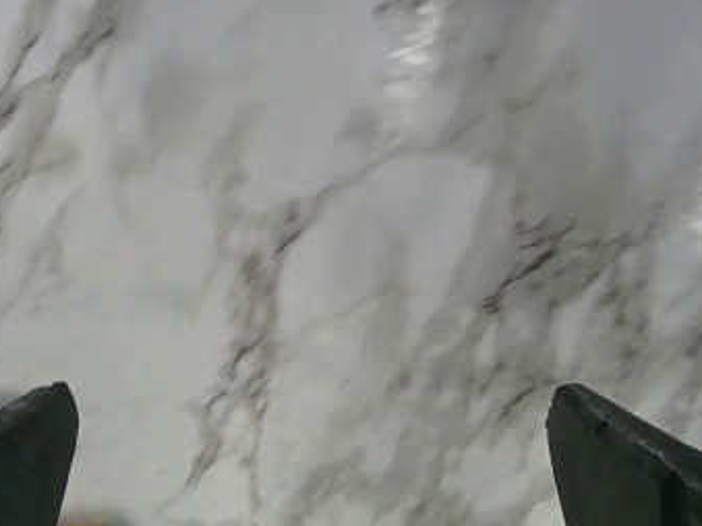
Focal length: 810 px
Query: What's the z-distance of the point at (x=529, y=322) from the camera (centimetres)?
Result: 24.1 centimetres
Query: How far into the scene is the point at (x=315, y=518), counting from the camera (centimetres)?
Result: 26.5 centimetres
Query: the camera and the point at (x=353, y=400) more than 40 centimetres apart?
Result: no
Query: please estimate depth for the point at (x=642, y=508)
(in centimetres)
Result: 10.3 centimetres
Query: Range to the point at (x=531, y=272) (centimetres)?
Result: 23.9 centimetres
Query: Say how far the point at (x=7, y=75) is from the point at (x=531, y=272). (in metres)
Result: 0.175 metres
